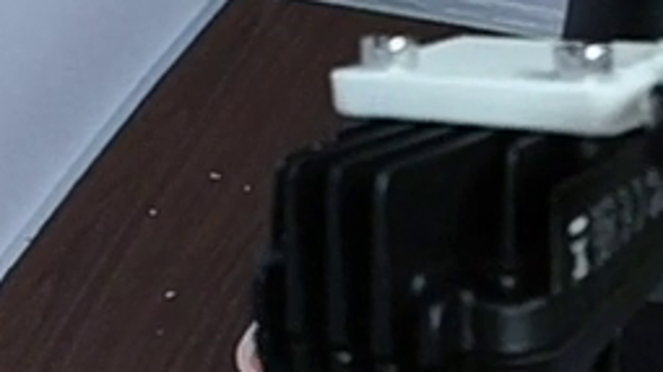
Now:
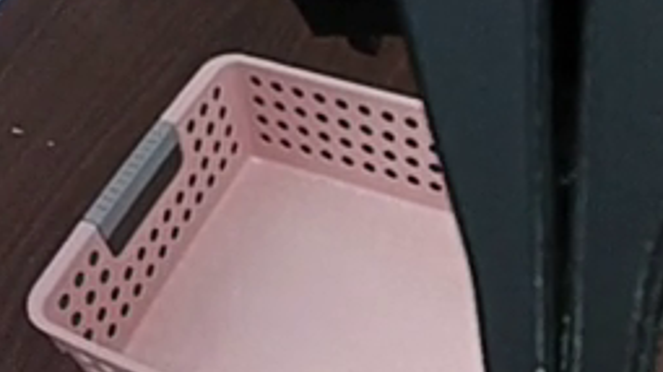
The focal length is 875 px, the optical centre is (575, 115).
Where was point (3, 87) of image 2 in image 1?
[199, 131]
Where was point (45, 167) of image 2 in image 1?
[243, 211]
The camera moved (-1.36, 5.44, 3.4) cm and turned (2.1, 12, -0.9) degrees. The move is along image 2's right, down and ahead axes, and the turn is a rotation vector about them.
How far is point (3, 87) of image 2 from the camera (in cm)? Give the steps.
In image 1: (199, 131)
Lens distortion: too large to triangulate
Depth ≈ 58.1 cm
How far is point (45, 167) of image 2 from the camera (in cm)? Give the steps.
In image 1: (243, 211)
Lens distortion: too large to triangulate
Depth ≈ 53.0 cm
